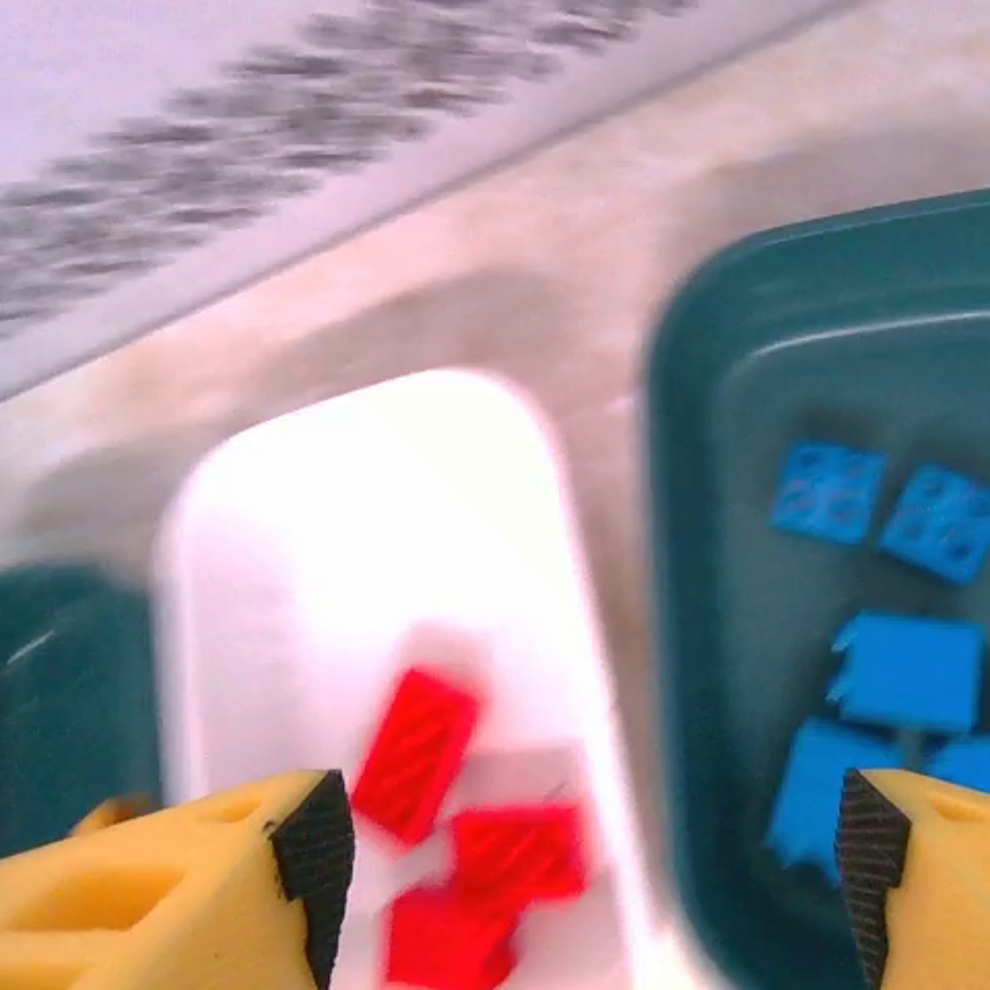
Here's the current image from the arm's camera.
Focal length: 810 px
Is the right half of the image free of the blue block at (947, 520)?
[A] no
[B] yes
[A]

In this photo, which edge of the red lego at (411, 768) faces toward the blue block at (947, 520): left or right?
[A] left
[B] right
[B]

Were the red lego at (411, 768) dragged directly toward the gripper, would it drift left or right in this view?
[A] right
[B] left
[A]

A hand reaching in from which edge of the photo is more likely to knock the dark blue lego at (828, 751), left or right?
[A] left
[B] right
[B]

